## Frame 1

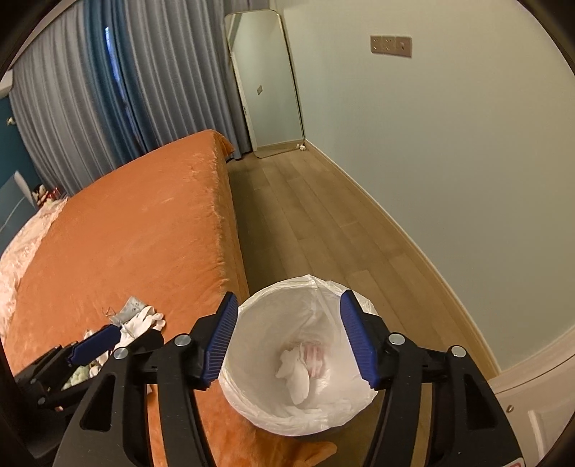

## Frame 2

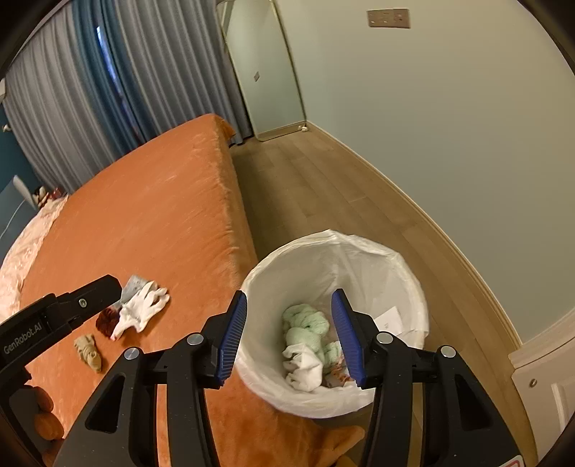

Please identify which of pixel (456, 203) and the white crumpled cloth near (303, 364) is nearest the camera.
the white crumpled cloth near (303, 364)

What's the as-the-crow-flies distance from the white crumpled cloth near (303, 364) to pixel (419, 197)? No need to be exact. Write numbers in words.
ninety-four centimetres

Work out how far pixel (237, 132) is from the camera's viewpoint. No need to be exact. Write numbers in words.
one hundred seventy-eight centimetres

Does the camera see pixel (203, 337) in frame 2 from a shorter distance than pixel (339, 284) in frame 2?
yes

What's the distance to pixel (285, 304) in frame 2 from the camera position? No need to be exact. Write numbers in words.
forty-one centimetres

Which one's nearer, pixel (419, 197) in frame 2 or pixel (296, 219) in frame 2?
pixel (419, 197) in frame 2

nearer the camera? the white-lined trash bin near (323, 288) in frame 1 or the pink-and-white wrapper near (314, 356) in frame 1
the white-lined trash bin

